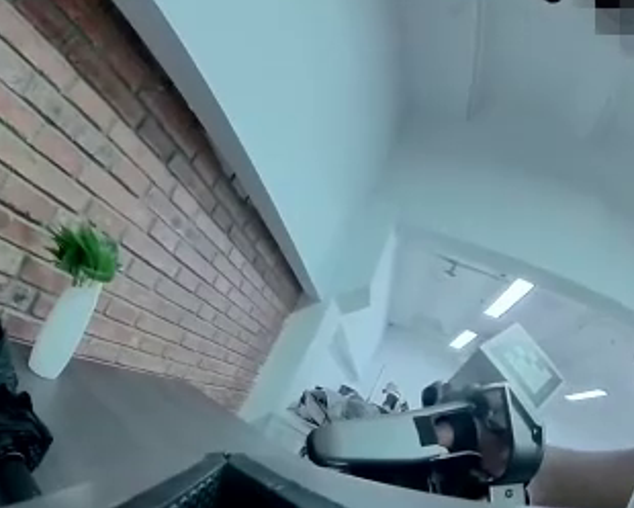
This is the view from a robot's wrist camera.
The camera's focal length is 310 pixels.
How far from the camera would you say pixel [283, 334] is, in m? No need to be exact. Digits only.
1.78
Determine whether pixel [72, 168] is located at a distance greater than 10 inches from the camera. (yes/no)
yes
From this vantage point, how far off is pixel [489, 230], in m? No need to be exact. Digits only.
1.94
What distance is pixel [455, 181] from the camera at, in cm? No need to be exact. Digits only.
215
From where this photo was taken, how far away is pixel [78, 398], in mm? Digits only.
390
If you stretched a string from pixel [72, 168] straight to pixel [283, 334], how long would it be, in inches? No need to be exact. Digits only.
58
